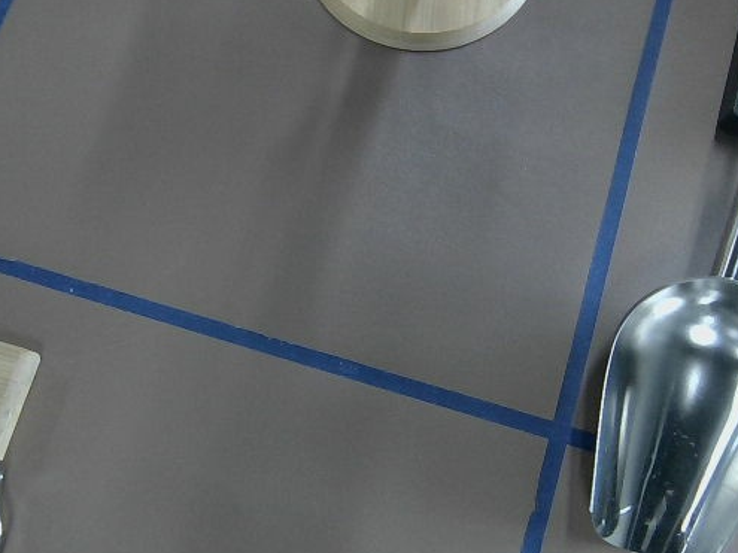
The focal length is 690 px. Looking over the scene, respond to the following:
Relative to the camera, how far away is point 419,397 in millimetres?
381

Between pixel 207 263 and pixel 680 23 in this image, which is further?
pixel 680 23

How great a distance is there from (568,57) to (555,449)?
236 millimetres

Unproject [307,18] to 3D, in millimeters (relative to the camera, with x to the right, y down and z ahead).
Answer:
(-38, -161, 435)

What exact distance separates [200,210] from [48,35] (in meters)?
0.15

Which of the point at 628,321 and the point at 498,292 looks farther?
the point at 498,292

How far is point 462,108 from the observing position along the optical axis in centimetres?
42.3

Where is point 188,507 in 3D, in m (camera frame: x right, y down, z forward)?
(-0.097, 0.124, 0.362)

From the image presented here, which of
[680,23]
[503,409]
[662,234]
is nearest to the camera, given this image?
[503,409]

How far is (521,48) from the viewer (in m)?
0.43

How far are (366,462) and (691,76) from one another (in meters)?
0.30

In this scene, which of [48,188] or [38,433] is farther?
[48,188]

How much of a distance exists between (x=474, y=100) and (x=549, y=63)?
52mm

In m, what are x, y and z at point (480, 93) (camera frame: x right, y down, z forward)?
(0.067, -0.111, 0.426)

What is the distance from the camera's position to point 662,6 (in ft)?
1.46

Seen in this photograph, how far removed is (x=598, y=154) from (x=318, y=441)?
0.770 ft

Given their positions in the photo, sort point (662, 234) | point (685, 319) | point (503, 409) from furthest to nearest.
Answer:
point (662, 234) → point (503, 409) → point (685, 319)

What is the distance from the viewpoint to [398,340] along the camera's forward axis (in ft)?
1.27

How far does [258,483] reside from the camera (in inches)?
14.44

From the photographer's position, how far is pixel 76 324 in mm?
384

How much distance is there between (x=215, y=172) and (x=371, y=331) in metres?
0.13

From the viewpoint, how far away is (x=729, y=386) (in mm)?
349

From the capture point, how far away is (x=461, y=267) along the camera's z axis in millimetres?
399
